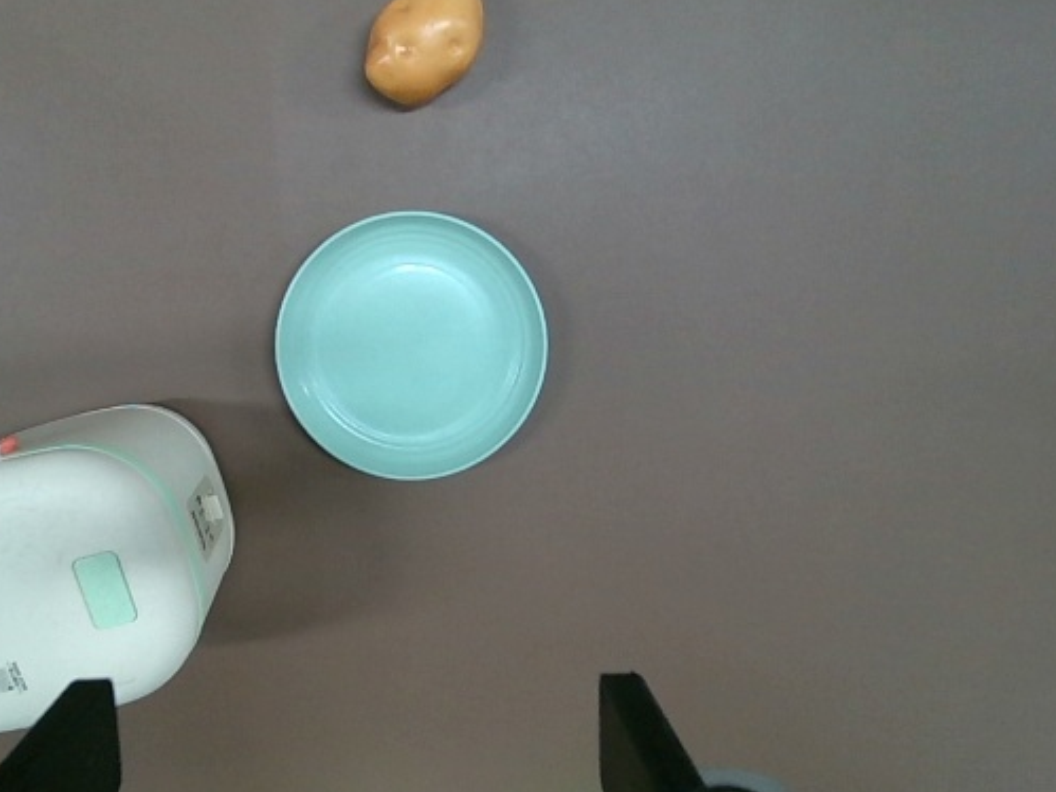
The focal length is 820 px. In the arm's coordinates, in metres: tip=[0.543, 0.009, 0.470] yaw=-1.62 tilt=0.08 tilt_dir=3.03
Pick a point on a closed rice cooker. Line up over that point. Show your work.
Closed rice cooker: pixel (49, 566)
Spot straight below the gripper: (409, 329)
Offset right in the image ≈ -0.203 m
Offset up in the image ≈ -0.105 m
Image right, in the arm's axes = (cos(yaw), sin(yaw)) = (cos(-1.62), sin(-1.62)) = (-0.049, -0.999)
Image up, in the arm's axes = (-sin(yaw), cos(yaw)) = (0.999, -0.049)
Move = offset right × image right + offset up × image up = -0.203 × (-0.049, -0.999) + (-0.105) × (0.999, -0.049) = (-0.095, 0.208) m
Target = tip + move = (0.543, 0.009) + (-0.095, 0.208) = (0.448, 0.217) m
Length of the move = √((-0.095)² + 0.208²) = 0.229 m
Lined up before the move (within 0.02 m)? 0.229 ≥ 0.02, so no
